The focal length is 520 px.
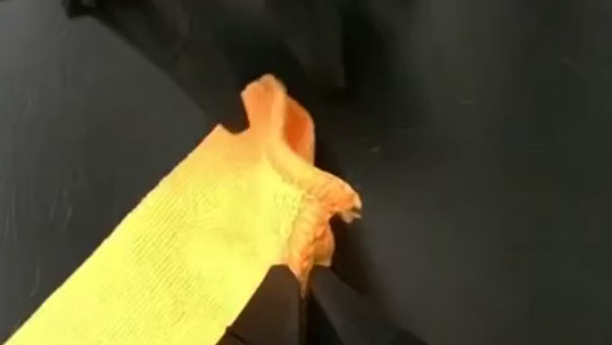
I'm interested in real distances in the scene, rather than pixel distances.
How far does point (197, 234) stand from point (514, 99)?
0.423 ft

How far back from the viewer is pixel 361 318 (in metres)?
0.079

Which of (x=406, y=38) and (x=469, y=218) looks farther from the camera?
(x=406, y=38)

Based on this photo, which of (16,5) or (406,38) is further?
(16,5)

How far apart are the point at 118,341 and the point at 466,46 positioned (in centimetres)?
17.9

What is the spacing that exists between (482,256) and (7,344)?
191mm

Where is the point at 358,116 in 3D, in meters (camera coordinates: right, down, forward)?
(0.021, -0.022, 0.214)

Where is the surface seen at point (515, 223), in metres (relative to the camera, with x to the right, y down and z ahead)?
(0.070, 0.017, 0.179)

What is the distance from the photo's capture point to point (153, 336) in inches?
7.26

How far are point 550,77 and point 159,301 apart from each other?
0.550 ft

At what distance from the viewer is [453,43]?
0.715 ft

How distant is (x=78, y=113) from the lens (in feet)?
0.848

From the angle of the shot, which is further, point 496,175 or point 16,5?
point 16,5

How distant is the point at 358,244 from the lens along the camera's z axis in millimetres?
190

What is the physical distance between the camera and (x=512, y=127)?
0.195 meters

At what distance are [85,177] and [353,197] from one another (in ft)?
0.433

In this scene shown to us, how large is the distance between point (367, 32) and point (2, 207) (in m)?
0.196

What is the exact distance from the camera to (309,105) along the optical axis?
8.75 inches

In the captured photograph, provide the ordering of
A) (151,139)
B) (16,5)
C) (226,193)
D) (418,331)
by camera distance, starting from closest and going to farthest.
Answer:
(418,331) → (226,193) → (151,139) → (16,5)

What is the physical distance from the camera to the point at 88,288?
0.200m

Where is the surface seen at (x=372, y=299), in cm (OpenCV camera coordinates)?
(2.3, 4.4, 17.9)

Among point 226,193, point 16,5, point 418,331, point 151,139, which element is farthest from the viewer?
point 16,5

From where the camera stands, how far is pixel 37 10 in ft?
1.010
